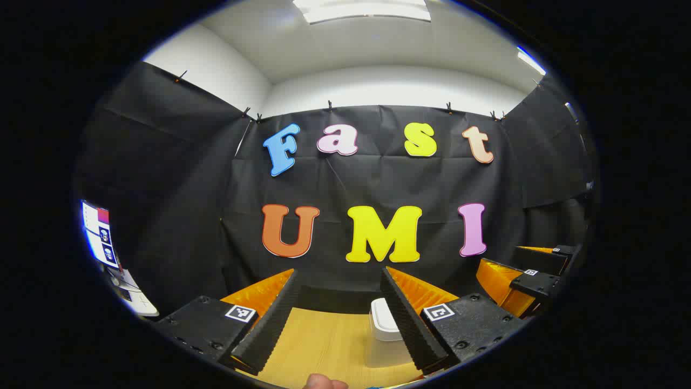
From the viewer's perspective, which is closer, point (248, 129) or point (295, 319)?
point (295, 319)

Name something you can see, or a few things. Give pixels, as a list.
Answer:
- lit screen [100,232]

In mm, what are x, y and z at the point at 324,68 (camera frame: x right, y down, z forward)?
(-270, -1880, 1606)

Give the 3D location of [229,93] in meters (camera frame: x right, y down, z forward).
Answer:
(-1.141, -1.157, 1.090)

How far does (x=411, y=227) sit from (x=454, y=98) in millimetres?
1483

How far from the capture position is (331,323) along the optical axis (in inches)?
20.49

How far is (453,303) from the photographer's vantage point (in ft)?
0.210

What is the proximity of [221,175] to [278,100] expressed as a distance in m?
1.409

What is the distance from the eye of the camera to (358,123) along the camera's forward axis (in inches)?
35.47

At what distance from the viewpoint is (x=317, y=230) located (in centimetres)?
70.8

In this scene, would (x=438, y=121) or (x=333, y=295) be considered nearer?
(x=333, y=295)

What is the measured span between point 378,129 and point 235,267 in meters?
1.112

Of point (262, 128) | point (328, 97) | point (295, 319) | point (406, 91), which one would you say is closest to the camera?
point (295, 319)

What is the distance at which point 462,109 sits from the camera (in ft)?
2.813

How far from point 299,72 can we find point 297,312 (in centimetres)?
271.6

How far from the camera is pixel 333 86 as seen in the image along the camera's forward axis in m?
1.465

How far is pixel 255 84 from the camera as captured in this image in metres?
1.388

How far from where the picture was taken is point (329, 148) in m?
0.851
